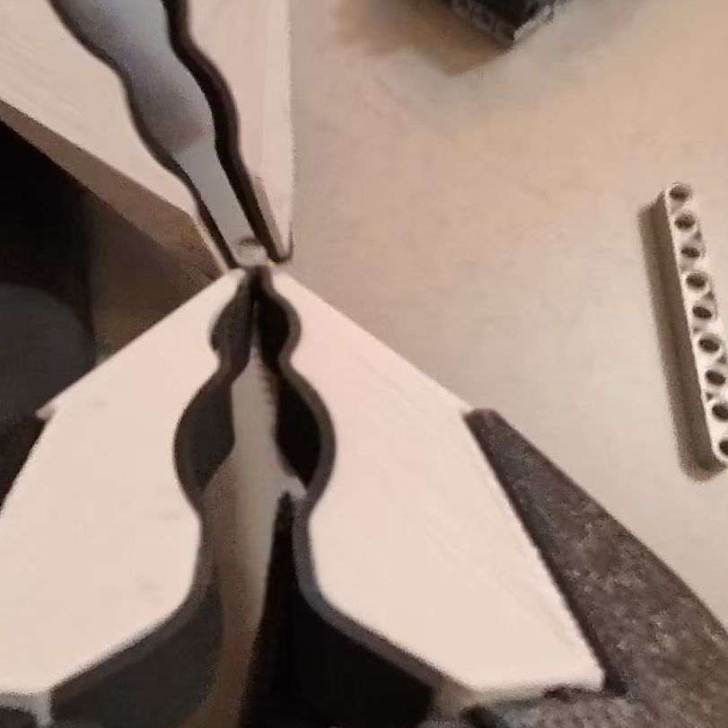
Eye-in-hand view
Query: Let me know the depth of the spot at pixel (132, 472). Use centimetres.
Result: I'd say 8.3 centimetres.
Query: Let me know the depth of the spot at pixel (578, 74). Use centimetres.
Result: I'd say 21.4 centimetres.
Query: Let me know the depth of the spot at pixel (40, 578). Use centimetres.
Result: I'd say 6.9 centimetres.
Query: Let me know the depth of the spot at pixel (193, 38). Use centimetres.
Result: I'd say 13.0 centimetres.
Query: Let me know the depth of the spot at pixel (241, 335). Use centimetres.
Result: I'd say 12.3 centimetres.
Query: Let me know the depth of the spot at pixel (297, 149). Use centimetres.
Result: I'd say 20.2 centimetres.
